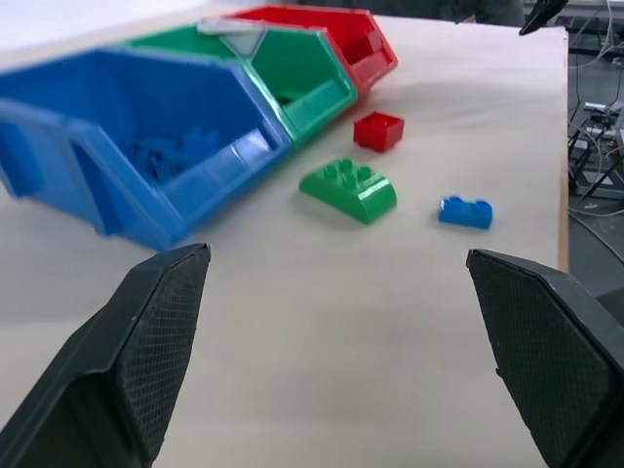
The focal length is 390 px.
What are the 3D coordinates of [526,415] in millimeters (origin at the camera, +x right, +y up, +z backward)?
(42, -36, -74)

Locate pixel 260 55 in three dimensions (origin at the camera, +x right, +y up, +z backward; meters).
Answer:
(-0.050, 0.176, -0.372)

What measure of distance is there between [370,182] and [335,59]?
15.5 centimetres

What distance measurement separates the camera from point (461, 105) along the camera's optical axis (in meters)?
0.404

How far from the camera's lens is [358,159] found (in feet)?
1.049

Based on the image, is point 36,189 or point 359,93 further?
point 359,93

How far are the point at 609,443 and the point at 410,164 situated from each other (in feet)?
0.891

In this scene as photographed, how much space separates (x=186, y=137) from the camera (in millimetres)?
281

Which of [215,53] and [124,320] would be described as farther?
[215,53]

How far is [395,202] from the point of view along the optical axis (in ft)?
0.853

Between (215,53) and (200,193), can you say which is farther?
(215,53)

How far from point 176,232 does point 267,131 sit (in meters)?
0.102

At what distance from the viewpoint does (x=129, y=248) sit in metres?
0.232

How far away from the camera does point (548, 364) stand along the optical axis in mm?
68

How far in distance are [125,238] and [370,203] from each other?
0.154 meters

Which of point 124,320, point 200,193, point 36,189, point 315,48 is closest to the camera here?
point 124,320

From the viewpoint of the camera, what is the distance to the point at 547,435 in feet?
0.224

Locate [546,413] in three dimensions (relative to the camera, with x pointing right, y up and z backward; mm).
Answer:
(43, -33, -69)

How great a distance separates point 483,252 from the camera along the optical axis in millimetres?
98

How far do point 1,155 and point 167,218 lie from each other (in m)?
0.134

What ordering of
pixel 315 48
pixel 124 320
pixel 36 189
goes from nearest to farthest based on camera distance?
pixel 124 320
pixel 36 189
pixel 315 48

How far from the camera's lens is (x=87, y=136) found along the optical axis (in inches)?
7.09

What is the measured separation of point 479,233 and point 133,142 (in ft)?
0.894
